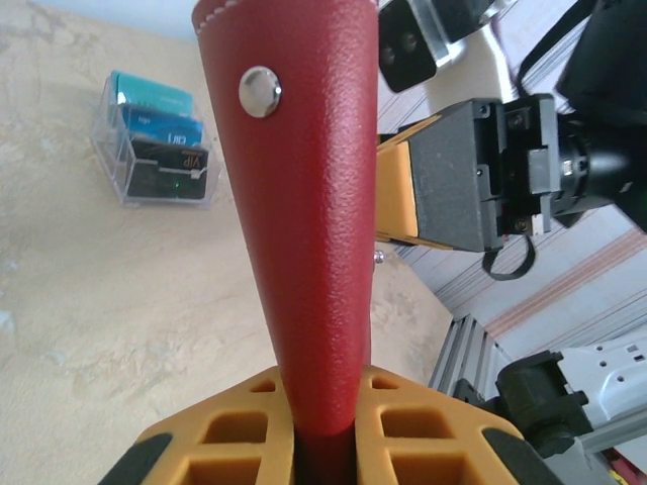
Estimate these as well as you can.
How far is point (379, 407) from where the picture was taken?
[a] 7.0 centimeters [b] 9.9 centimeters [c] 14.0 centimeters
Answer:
a
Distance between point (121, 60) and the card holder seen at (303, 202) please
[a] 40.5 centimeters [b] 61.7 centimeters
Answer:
b
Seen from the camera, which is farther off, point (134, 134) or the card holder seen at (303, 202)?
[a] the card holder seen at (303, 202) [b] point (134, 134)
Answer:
b
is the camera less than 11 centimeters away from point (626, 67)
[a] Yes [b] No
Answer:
b
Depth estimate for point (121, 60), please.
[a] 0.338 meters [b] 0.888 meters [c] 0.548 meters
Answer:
c
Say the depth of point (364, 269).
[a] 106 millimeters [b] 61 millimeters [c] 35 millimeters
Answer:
b
